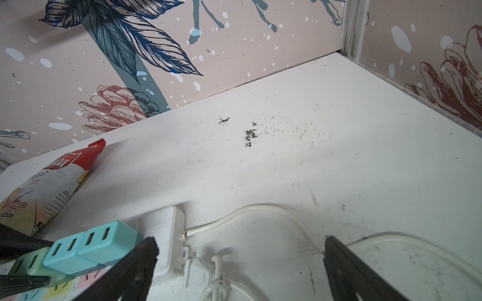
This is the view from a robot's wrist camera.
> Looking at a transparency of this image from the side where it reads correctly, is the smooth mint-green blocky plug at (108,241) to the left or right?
left
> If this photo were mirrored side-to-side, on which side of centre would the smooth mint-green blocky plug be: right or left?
right
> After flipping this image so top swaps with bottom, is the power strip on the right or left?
left
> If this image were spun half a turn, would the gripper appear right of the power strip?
no
